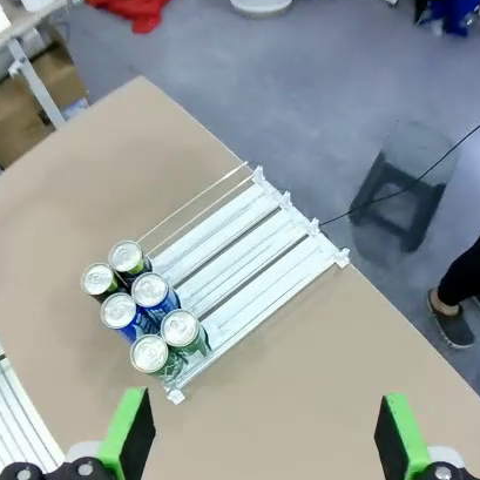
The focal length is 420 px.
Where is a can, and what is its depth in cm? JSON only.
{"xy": [121, 313], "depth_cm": 56.1}
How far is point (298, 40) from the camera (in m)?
2.183
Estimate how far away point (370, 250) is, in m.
1.718
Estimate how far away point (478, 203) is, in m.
1.778
